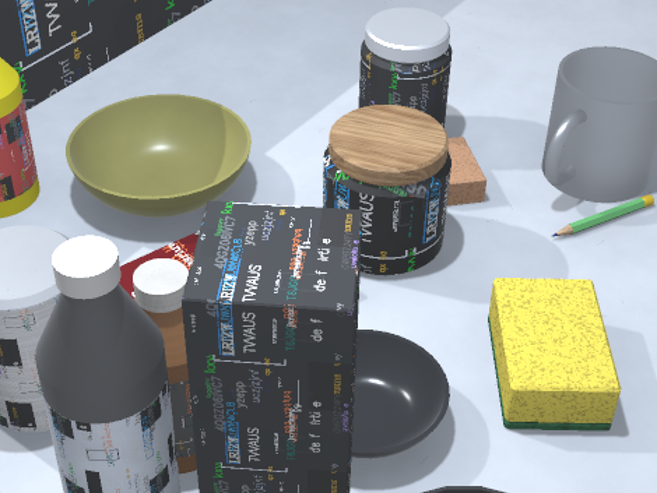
Question: Can you tell how far the box seen at <273, 388> is from the camera, in millimetres? Reply in plain English.
Answer: The z-distance from the camera to the box seen at <273, 388> is 490 mm.

Question: In this picture, how far from the camera is the spot at <71, 141>, in millimetres? Reply in plain English.
Answer: From the viewpoint of this photo, the spot at <71, 141> is 846 mm away.

Question: Could you estimate how far the bowl seen at <158, 154> is from the camera, in millimetres? Reply in plain English.
Answer: In this image, the depth of the bowl seen at <158, 154> is roughly 899 mm.

Question: Camera distance of the sponge seen at <551, 355>, in millimetres? Reply in plain English.
Answer: From the viewpoint of this photo, the sponge seen at <551, 355> is 685 mm away.

Question: I need to know: is the spot at <294, 419> over 1000 mm from the camera? Return a boolean.
Answer: False

Question: distance from camera to the jar seen at <406, 62>, in millimetres? Reply in plain English.
Answer: The distance between the camera and the jar seen at <406, 62> comes out to 850 mm.

